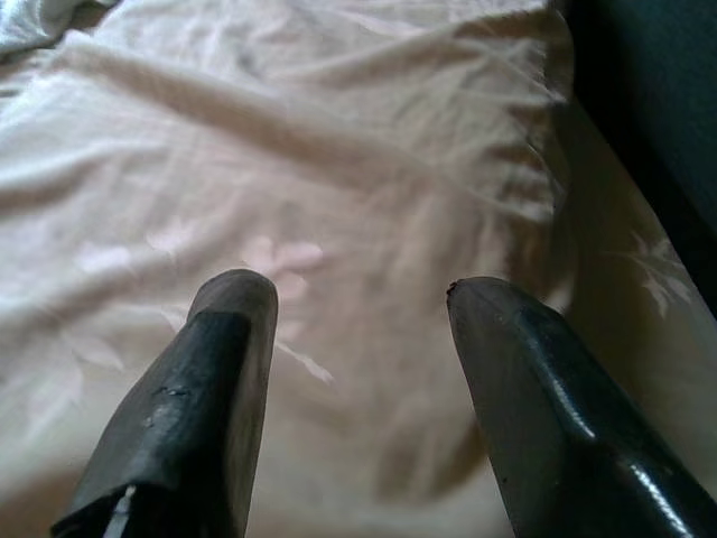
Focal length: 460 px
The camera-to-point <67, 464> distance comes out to 13.2 centimetres.
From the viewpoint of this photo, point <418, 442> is 13.7 centimetres away.
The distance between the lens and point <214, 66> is 24.4 centimetres.
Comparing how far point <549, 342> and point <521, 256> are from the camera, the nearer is point <549, 342>.
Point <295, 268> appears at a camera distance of 17.4 centimetres.
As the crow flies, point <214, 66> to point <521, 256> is 18.9 centimetres.
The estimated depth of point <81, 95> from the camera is 24.2 centimetres.
